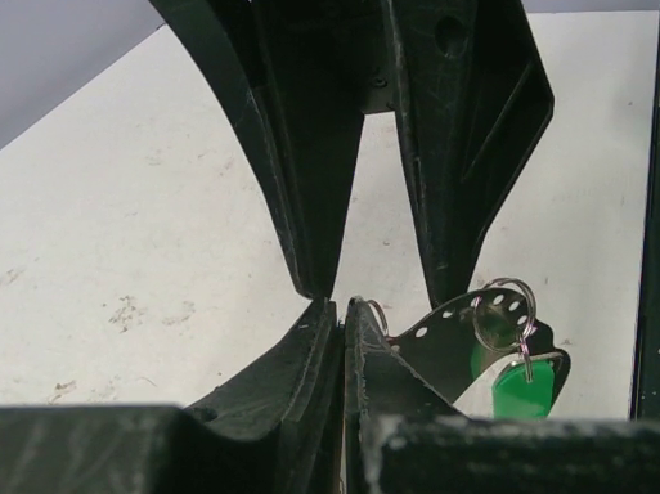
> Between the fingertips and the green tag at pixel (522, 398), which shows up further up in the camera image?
the fingertips
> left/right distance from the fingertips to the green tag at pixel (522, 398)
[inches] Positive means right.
+2.3
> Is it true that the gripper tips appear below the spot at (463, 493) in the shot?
no
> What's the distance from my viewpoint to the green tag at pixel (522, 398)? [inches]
7.1
